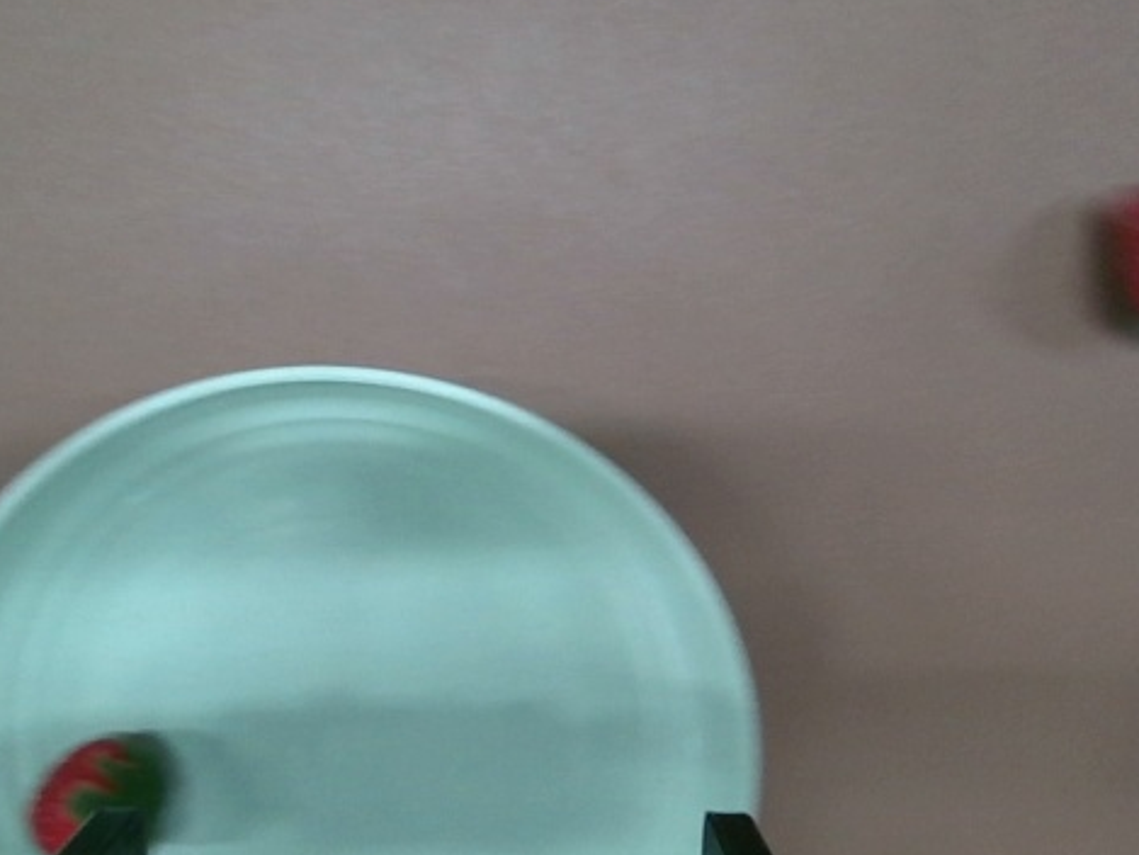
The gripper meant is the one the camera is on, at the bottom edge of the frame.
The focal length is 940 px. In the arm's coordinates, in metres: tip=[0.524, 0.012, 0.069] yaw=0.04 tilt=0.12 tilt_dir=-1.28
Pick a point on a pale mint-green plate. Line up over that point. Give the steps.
Pale mint-green plate: pixel (438, 666)
Going straight down, the gripper lands at: (435, 667)
Offset right in the image: about 0.000 m
Offset up in the image: about 0.000 m
Image right, in the arm's axes = (cos(yaw), sin(yaw)) = (cos(0.04), sin(0.04)) = (0.999, 0.040)
Image up, in the arm's axes = (-sin(yaw), cos(yaw)) = (-0.040, 0.999)
Move = offset right * image right + offset up * image up = 0.000 * (0.999, 0.040) + 0.000 * (-0.040, 0.999) = (0.000, 0.000) m
New position = tip + move = (0.524, 0.012) + (0.000, 0.000) = (0.524, 0.012) m
Distance to move = sqrt(0.000^2 + 0.000^2) = 0.000 m
Lined up before the move (within 0.02 m)? 0.000 < 0.02, so yes
